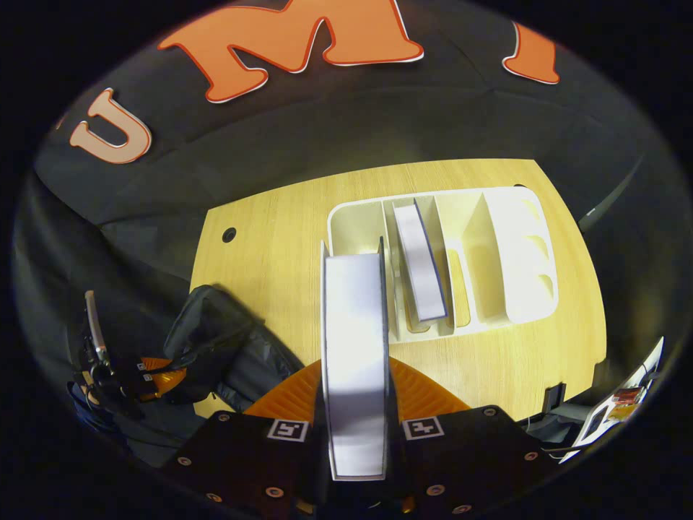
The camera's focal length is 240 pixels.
* **pixel <421, 234> or pixel <382, 202> farther away:** Pixel <382, 202>
* **range to pixel <488, 237>:** 32.1 cm
* **pixel <382, 202>–pixel <488, 237> distance:** 18.3 cm
* **pixel <530, 183> vs pixel <315, 105> depth delta:** 14.1 cm
* **distance pixel <315, 105> to pixel <530, 183>:** 60.4 cm
